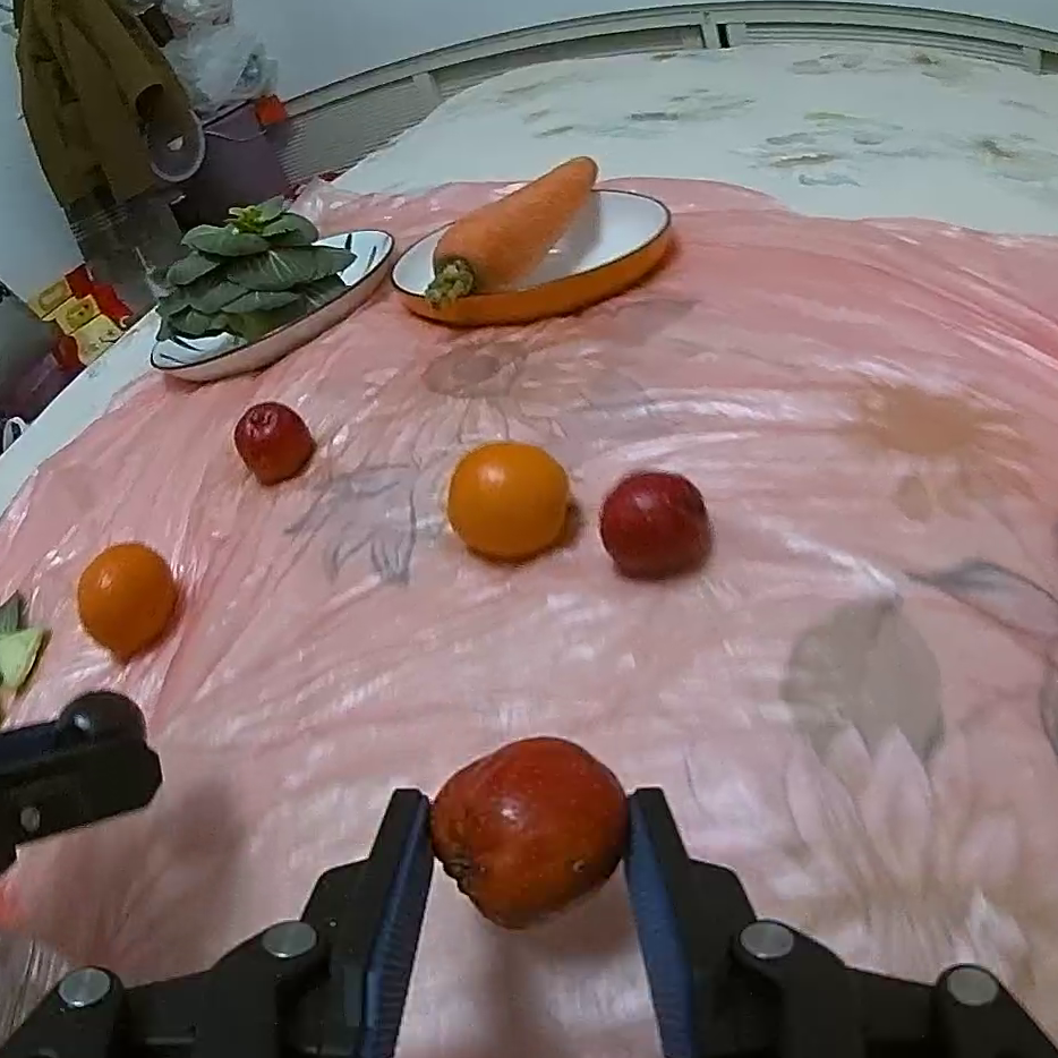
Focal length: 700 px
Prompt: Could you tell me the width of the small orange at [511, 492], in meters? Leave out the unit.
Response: 0.040

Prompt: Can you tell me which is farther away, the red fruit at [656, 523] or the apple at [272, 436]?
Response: apple

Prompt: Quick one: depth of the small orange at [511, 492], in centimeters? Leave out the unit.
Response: 21.9

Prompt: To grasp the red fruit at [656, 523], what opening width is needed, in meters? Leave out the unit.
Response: 0.032

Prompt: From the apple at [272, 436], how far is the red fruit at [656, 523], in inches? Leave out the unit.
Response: 7.1

